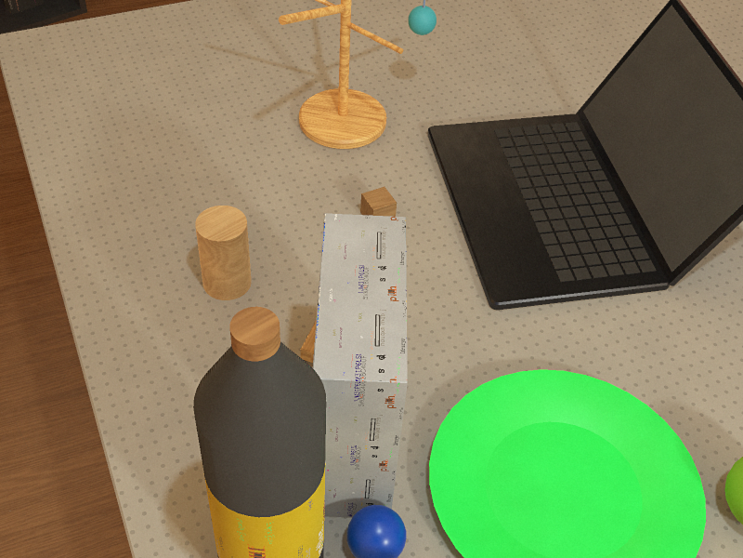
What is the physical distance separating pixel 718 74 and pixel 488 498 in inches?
20.96

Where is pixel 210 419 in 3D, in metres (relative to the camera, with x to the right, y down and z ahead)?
(-0.103, 0.090, 0.595)

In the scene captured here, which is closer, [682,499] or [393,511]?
[393,511]

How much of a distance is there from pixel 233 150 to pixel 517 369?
0.455m

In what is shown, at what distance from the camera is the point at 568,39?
134.9cm

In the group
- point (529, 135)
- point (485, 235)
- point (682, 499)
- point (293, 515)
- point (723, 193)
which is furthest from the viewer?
point (529, 135)

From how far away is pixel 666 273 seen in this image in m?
1.021

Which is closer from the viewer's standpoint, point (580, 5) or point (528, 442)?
point (528, 442)

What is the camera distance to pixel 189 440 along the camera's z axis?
0.867 m

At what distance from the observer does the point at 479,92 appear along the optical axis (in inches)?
49.30

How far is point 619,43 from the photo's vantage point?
1348mm

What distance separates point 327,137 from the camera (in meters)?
1.152

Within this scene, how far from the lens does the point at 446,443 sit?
86.0cm

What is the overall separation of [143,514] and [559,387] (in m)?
0.408

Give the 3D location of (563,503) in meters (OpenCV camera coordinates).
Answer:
(0.172, 0.201, 0.836)

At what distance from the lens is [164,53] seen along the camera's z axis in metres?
1.280

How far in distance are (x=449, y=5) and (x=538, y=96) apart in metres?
0.244
